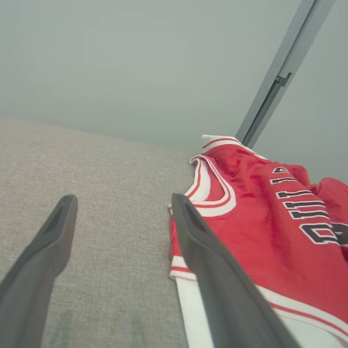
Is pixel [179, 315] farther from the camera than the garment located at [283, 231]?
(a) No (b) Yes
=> (a) No
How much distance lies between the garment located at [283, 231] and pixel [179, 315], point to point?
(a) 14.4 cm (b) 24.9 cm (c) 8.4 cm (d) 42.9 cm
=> (a) 14.4 cm
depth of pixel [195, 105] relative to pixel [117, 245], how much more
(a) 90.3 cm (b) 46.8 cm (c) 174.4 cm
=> (b) 46.8 cm
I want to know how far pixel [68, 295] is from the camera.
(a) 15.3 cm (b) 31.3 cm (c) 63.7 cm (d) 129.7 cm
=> (a) 15.3 cm
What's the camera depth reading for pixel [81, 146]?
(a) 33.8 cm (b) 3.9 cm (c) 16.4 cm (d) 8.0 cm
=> (a) 33.8 cm
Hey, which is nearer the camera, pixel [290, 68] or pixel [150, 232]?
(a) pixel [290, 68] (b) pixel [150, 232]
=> (b) pixel [150, 232]
